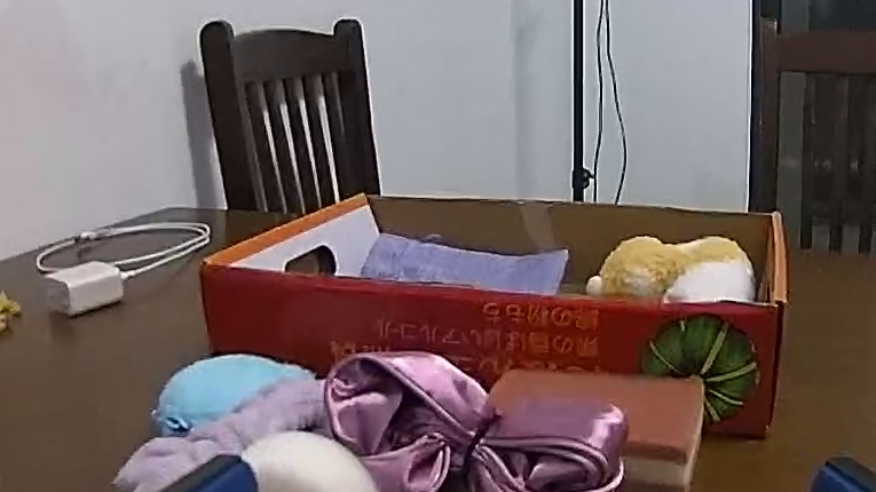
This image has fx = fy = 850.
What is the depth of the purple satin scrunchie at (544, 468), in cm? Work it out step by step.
Real size ≈ 11.5 cm
Opposite edges: (328, 416), (622, 474)
Apparent size = √((622 − 328)² + (474 − 416)²) = 300 px
Depth = focal length × real size ÷ apparent size = 850 × 11.5 ÷ 300 = 32.6 cm
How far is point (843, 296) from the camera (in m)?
0.630
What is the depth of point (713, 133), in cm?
206.2
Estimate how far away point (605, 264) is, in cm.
58.3
